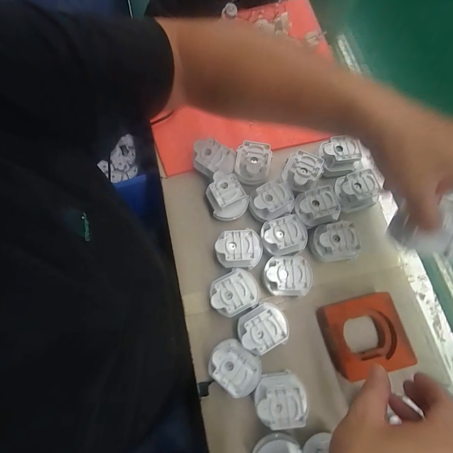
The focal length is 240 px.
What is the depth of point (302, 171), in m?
0.375
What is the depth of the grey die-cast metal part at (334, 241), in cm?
37.4
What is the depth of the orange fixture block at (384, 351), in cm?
34.5
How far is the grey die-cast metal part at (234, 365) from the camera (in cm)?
33.1
